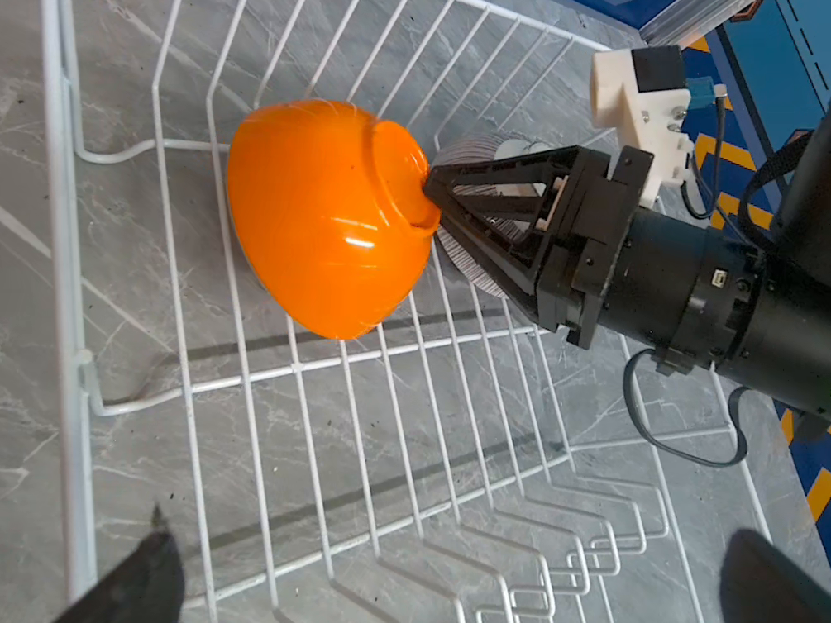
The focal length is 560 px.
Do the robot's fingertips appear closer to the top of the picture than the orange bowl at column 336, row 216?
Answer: No
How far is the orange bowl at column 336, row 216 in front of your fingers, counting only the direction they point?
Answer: Roughly 16.1 cm
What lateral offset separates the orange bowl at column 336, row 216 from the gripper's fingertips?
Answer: 5.0 cm left
